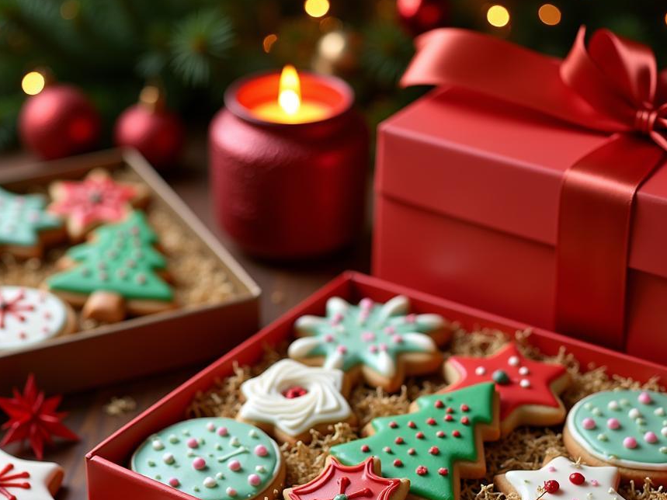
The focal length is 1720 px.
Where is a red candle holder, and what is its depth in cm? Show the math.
Pixel: (289, 168)
Edge pixels: (276, 72), (297, 257)
Span in the image = sqrt((297 - 276)**2 + (257 - 72)**2) = 186 px
Actual span ~ 10.2 cm
Distance from the camera = focal length * actual span / span in the image = 1720 * 10.2 / 186 = 94.3 cm
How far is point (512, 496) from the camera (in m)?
0.76
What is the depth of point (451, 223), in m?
0.88
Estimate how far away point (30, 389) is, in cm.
82.2
